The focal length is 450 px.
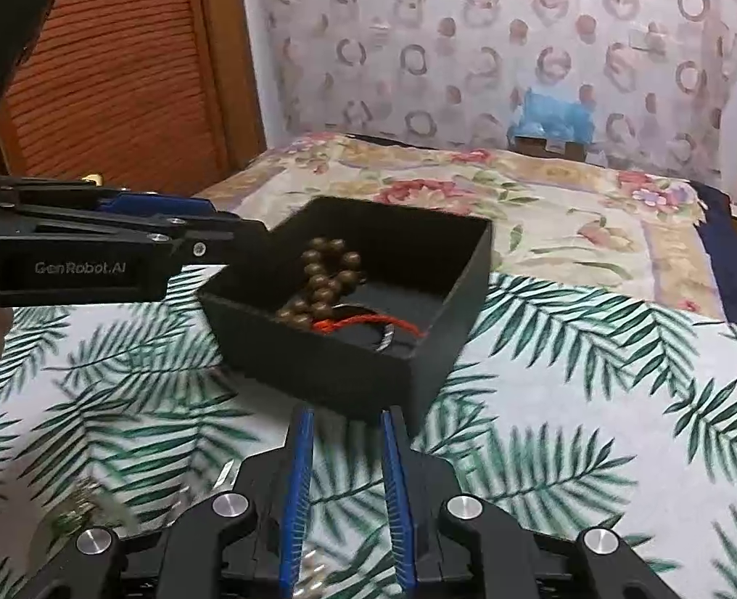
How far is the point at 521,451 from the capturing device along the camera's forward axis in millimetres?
195

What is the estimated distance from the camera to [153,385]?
253 mm

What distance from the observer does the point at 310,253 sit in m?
0.30

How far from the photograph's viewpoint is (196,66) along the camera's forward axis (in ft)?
3.82

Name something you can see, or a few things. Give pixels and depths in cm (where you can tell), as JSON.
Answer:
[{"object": "red cord bracelet", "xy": [372, 318]}, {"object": "palm-leaf cloth", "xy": [640, 438], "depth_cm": 18.8}, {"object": "brown wooden bead bracelet", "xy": [328, 271]}, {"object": "black open box", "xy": [444, 286]}]

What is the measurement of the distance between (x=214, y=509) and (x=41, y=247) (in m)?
0.08

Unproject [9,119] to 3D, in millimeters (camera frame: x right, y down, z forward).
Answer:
(-763, -396, 668)

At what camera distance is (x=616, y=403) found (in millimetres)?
209

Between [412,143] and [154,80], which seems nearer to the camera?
[154,80]

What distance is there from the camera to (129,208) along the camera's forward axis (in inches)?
7.02

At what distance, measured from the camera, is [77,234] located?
0.10m

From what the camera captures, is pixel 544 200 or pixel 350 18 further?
pixel 350 18

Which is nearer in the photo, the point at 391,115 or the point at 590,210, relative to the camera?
the point at 590,210

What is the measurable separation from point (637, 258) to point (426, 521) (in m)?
0.95

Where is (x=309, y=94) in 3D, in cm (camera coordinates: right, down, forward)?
(-30.0, -107.5, 215.8)

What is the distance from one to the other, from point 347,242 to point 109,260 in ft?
0.71

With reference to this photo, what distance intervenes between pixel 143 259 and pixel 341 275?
0.20 metres

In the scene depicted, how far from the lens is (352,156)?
1.38 metres
